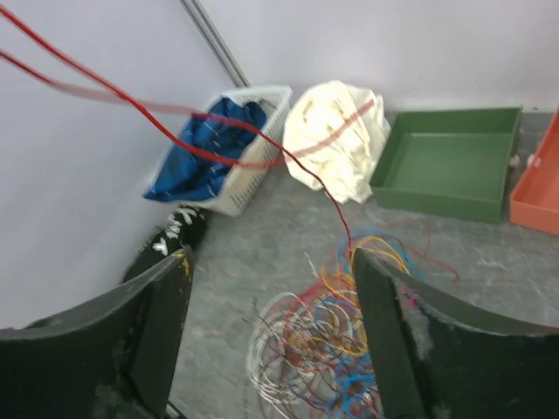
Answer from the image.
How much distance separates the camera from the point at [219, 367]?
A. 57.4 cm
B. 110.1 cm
A
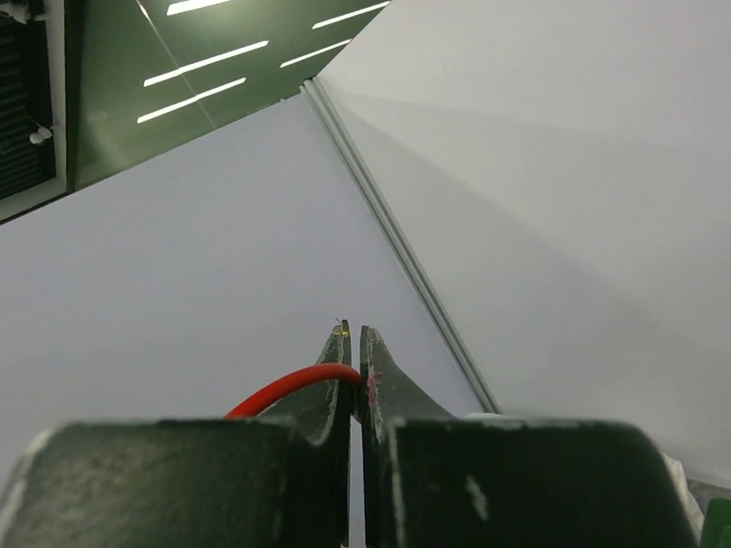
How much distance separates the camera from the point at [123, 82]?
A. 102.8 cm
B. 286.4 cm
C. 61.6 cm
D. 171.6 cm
B
